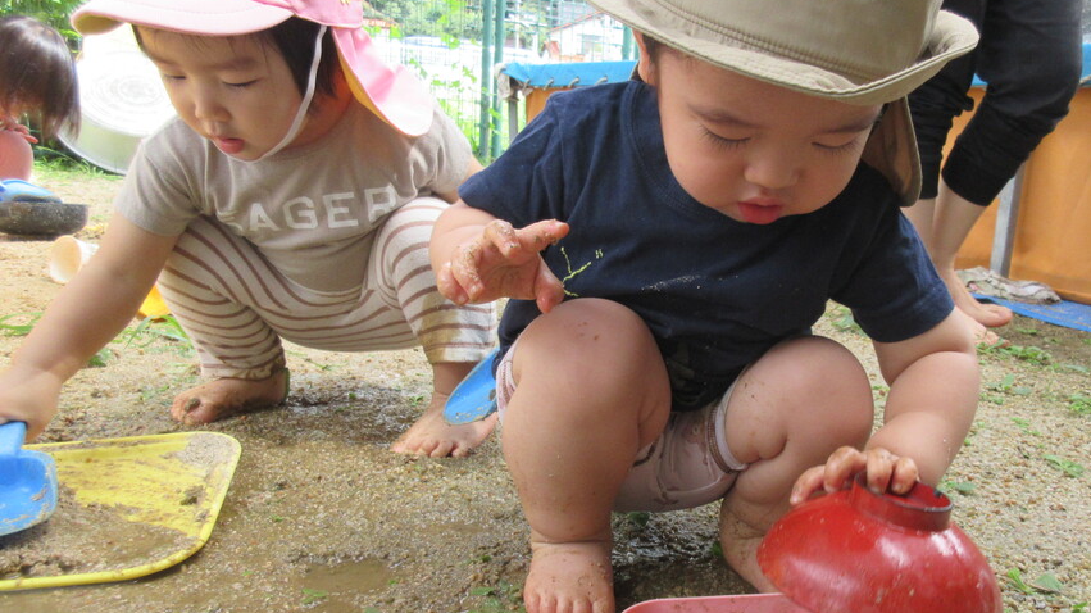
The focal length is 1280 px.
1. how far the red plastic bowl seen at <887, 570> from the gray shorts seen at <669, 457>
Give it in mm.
228 mm.
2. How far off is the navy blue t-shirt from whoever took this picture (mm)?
705 mm.
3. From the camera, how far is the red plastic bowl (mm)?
559 mm.
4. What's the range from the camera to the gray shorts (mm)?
765 mm.
